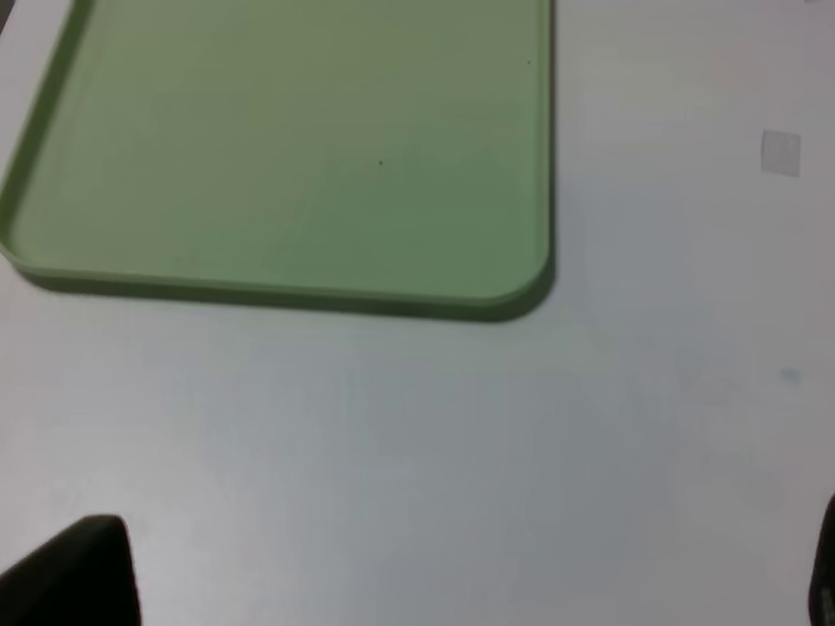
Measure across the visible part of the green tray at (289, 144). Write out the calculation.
Physical size ≈ 27.1 cm
Edge pixels: (10, 160), (554, 160)
Size in the image = 554 - 10 = 544 px
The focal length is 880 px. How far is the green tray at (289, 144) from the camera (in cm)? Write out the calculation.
Depth = focal length × physical size / size in the image = 880 × 27.1 / 544 = 43.8 cm
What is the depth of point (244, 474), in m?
0.374
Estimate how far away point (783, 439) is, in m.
0.389
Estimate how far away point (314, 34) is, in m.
0.499
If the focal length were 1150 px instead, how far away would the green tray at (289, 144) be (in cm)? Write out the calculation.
Depth = focal length × physical size / size in the image = 1150 × 27.1 / 544 = 57.3 cm
